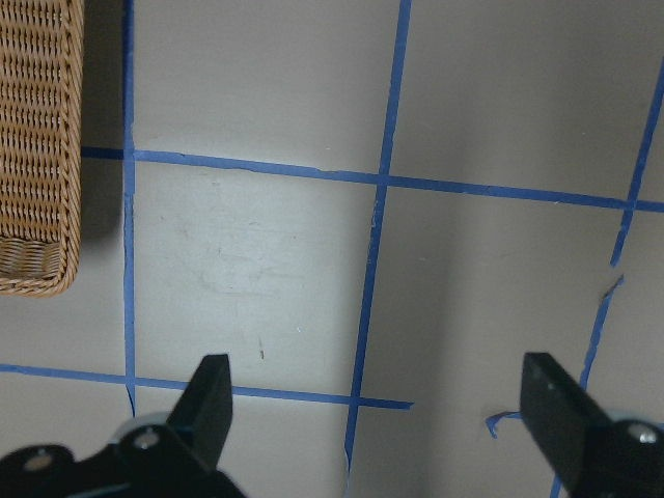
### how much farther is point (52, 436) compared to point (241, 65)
Point (52, 436) sits 6.9 cm further back.

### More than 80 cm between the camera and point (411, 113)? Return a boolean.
false

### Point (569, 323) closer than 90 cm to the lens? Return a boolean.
true

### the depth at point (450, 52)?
Its depth is about 44.2 cm.

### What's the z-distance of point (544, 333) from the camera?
It's 48.4 cm away.

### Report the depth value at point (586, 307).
Point (586, 307) sits about 48.0 cm away.

